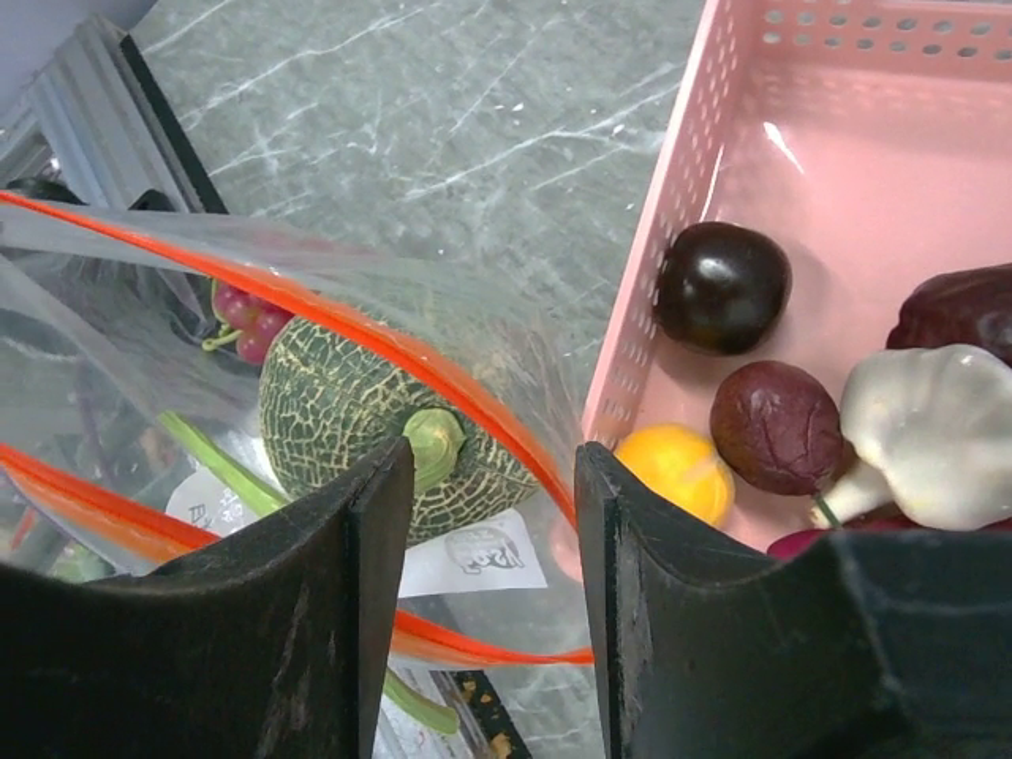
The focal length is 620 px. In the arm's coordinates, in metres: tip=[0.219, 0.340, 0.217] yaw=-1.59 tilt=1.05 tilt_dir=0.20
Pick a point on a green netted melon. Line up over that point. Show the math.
Green netted melon: pixel (336, 399)
Going straight down, the gripper lands at: (644, 452)
Offset right in the picture: about -0.064 m
Offset up in the picture: about 0.015 m
Picture right, in the arm's axes = (cos(yaw), sin(yaw)) = (cos(-1.59), sin(-1.59)) = (-0.019, -1.000)
Picture up, in the arm's axes = (-sin(yaw), cos(yaw)) = (1.000, -0.019)
Move = offset right * picture right + offset up * picture up = -0.064 * (-0.019, -1.000) + 0.015 * (1.000, -0.019) = (0.016, 0.064) m
Target = tip + move = (0.219, 0.340) + (0.016, 0.064) = (0.235, 0.404) m
Length of the move = sqrt(0.016^2 + 0.064^2) = 0.066 m
Lined up before moving (within 0.02 m)? 0.066 >= 0.02, so no
